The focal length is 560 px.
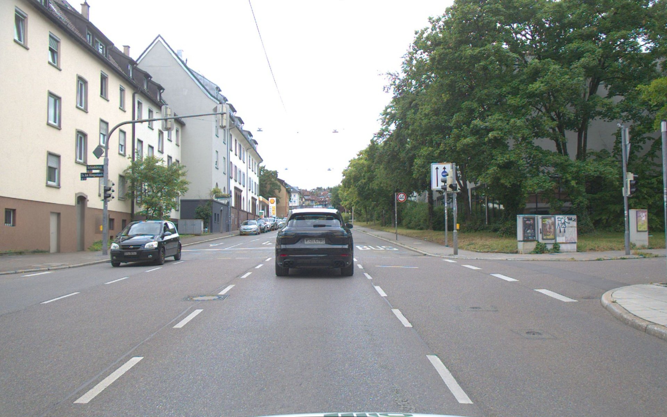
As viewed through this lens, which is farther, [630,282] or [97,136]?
[97,136]

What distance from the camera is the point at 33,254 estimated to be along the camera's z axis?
23.6 m

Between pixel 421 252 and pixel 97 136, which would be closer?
pixel 421 252

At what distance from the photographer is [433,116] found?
30596 mm

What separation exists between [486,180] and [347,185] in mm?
47937

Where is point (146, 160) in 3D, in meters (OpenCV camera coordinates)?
(-13.08, -2.90, 38.14)

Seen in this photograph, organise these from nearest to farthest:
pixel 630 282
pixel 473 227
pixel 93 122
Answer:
pixel 630 282 < pixel 93 122 < pixel 473 227

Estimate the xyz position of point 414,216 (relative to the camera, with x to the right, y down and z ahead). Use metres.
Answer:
(7.31, 1.06, 53.83)

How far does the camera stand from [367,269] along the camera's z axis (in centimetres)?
1609

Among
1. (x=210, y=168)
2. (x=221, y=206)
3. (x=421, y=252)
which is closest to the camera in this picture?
(x=421, y=252)

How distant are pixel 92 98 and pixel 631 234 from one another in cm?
2907

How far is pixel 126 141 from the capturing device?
38623 millimetres

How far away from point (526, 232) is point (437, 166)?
6.55 m

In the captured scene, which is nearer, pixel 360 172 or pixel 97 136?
pixel 97 136

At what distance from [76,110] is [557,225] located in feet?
83.0

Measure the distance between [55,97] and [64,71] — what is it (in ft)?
5.85

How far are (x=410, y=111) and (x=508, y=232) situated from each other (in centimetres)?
859

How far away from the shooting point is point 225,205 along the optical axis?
60567 mm

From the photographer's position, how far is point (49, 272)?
17626 mm

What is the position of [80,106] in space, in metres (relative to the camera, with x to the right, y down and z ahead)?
(-14.64, -5.31, 31.80)

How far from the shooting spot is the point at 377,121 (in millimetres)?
47748

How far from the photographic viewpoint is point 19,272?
55.7ft

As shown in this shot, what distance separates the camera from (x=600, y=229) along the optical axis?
116 feet
